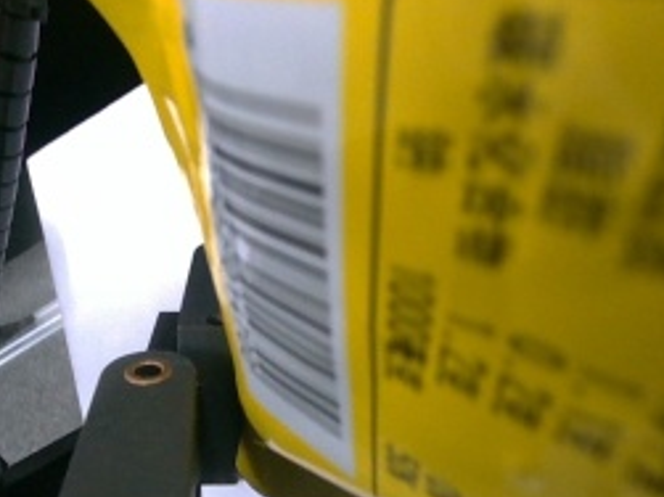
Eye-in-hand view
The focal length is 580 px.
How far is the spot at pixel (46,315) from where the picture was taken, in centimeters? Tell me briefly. 126.9 centimetres or so.
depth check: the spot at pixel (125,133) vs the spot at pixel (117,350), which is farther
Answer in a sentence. The spot at pixel (125,133), it's more distant.
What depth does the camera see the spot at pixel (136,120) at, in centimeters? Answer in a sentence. I'd estimate 37.1 centimetres.
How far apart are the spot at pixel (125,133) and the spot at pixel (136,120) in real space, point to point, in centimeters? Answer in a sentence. I get 1.3 centimetres.
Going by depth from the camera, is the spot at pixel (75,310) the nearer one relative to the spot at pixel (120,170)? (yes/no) Yes
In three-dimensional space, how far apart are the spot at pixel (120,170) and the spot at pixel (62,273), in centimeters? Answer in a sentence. That's roughly 7.7 centimetres.
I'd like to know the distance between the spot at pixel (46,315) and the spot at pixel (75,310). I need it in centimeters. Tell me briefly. 112.9 centimetres or so.
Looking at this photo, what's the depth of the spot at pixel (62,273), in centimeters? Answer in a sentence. Its depth is about 30.3 centimetres.
